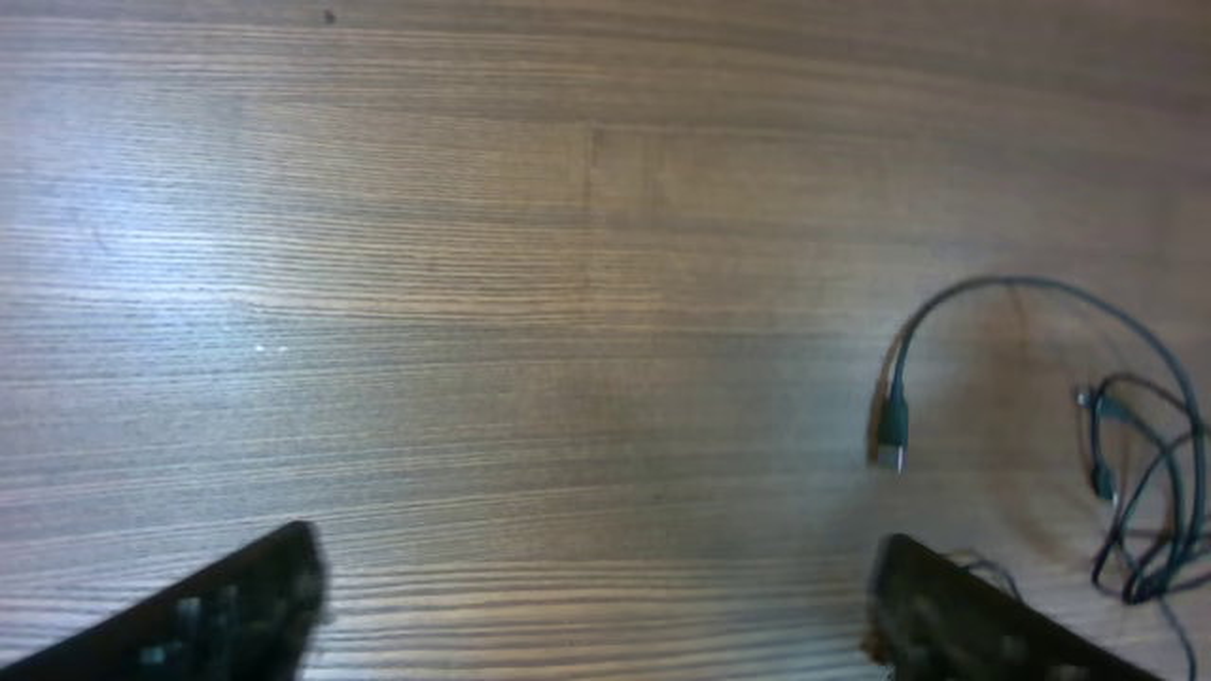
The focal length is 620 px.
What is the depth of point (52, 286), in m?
0.263
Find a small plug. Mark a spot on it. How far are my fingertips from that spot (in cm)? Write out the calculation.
Where the fingertips would meet: at (600, 559), depth ≈ 9.5 cm
Small plug: at (894, 415), depth ≈ 34.6 cm
Ahead = object depth - fingertip depth = 34.6 - 9.5 = 25.1 cm
Right of the fingertips ≈ 16.4 cm
Down from the fingertips ≈ 0.8 cm
Total distance = √(ahead² + right² + down²) = √(25.1² + 16.4² + 0.8²) = 30.0 cm
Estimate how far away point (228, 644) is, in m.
0.072
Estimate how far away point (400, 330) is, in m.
0.294
